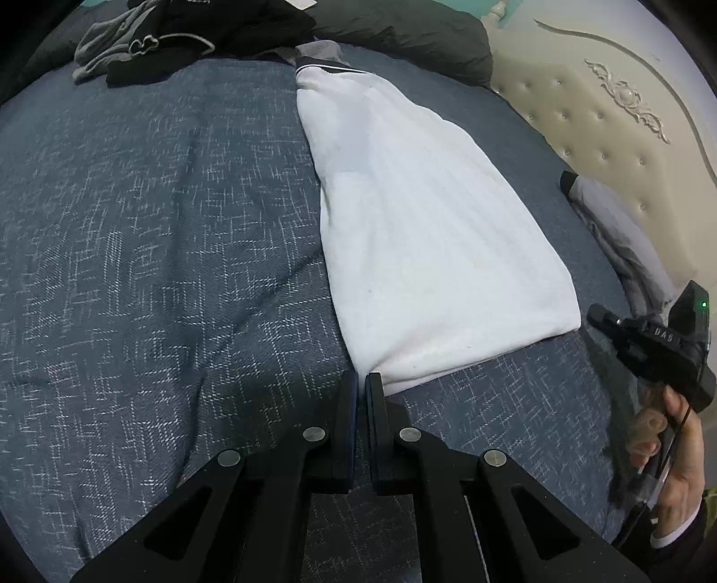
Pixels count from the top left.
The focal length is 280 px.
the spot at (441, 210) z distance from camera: 19.0 centimetres.
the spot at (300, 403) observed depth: 12.6 centimetres.
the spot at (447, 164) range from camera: 22.0 centimetres.
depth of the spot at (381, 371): 13.5 centimetres.
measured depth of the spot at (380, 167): 18.0 centimetres.
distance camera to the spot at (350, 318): 14.1 centimetres.
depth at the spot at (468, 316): 16.3 centimetres.
